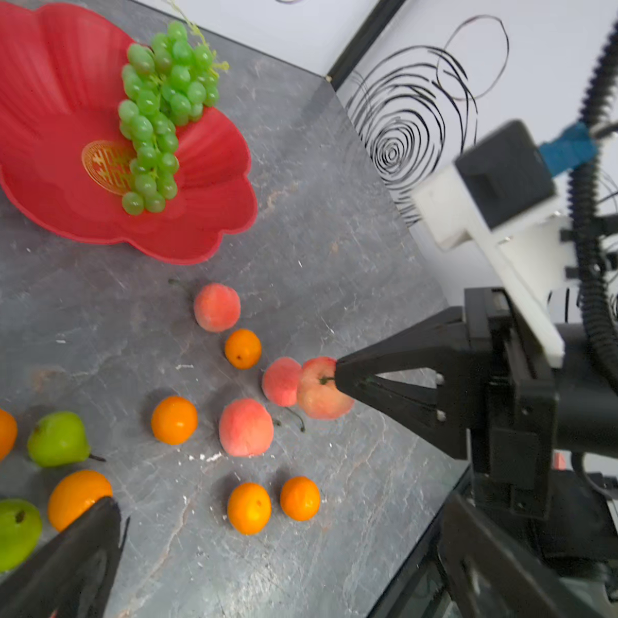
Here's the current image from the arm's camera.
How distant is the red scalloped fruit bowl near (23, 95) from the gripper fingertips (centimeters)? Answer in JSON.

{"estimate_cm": 37.0}

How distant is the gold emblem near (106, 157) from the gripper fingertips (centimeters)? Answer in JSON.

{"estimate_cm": 34.4}

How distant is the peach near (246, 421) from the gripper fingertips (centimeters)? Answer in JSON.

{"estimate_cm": 17.6}

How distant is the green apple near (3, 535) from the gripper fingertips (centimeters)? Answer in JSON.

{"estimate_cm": 16.6}

